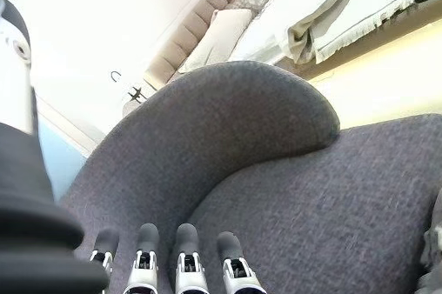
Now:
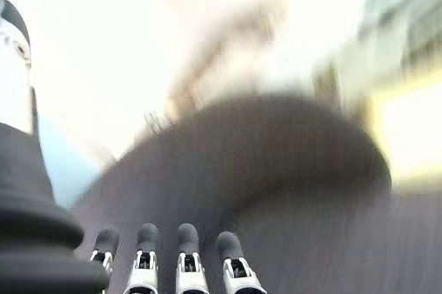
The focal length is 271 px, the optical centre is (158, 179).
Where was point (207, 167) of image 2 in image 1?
[183, 146]
